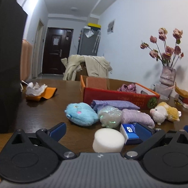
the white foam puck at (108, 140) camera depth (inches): 7.2
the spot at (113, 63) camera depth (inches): 79.2
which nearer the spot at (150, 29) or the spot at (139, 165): spot at (139, 165)
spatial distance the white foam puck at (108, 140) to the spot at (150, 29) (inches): 54.0
